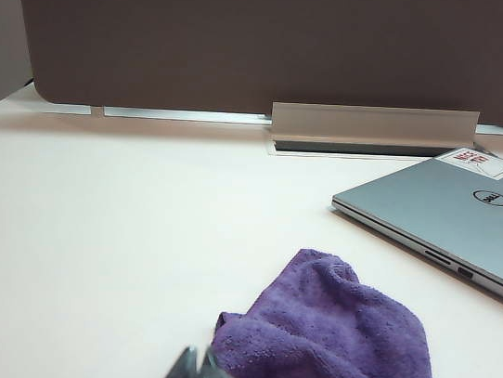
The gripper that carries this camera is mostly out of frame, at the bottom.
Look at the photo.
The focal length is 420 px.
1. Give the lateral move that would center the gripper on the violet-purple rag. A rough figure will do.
right: 0.06 metres
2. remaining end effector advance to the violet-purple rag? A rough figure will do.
0.17 metres
